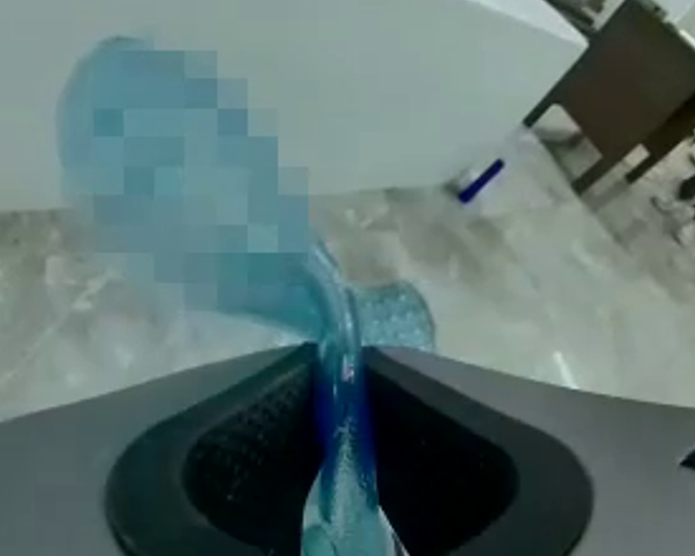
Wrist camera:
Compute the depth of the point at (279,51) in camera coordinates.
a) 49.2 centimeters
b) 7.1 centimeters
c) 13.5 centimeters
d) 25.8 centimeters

a

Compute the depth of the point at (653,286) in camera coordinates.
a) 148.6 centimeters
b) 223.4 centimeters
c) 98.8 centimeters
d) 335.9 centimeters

a

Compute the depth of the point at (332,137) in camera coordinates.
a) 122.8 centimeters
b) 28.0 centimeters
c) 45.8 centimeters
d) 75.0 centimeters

d

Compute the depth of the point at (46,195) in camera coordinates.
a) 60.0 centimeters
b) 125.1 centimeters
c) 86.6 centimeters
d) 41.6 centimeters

a

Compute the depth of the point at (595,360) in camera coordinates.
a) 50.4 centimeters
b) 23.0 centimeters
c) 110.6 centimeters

c

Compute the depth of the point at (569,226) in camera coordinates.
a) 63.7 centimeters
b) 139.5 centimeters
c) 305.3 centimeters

b

